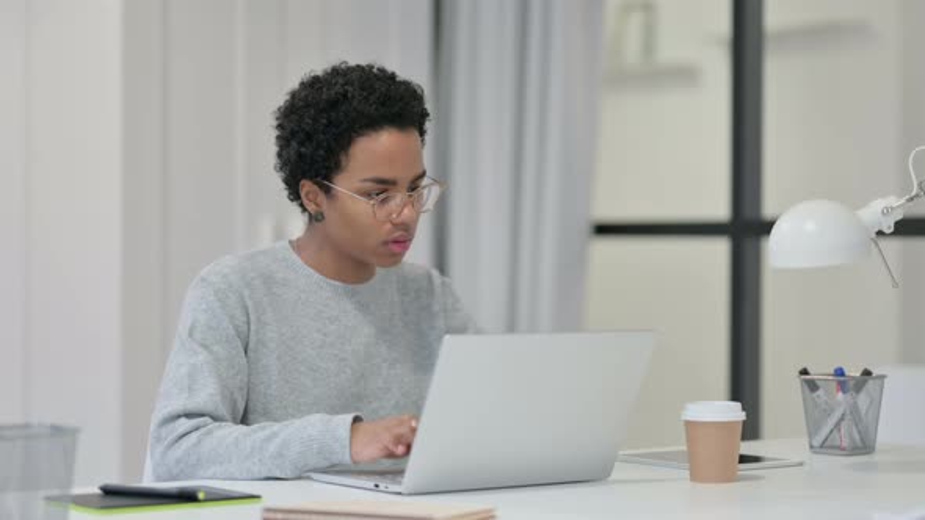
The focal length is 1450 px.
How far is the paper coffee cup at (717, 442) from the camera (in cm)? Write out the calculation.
Opposite edges: (713, 400), (713, 483)
Physical span across the line of sight ≈ 10.8 cm
Span in pixels = 483 - 400 = 83 px
Distance = focal length * physical span / span in pixels = 1450 * 10.8 / 83 = 188.7 cm
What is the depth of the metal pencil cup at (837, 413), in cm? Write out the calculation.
Opposite edges: (798, 377), (886, 377)
Physical span across the line of sight ≈ 13.7 cm
Span in pixels = 886 - 798 = 88 px
Distance = focal length * physical span / span in pixels = 1450 * 13.7 / 88 = 225.7 cm
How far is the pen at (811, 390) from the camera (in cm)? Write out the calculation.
Opposite edges: (807, 366), (814, 407)
Physical span across the line of sight ≈ 6.5 cm
Span in pixels = sqrt((814 - 807)^2 + (407 - 366)^2) = 42 px
Distance = focal length * physical span / span in pixels = 1450 * 6.5 / 42 = 224.4 cm
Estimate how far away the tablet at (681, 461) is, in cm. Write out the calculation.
Opposite edges: (622, 454), (801, 465)
Physical span across the line of sight ≈ 26.2 cm
Span in pixels = sqrt((801 - 622)^2 + (465 - 454)^2) = 179 px
Distance = focal length * physical span / span in pixels = 1450 * 26.2 / 179 = 212.2 cm
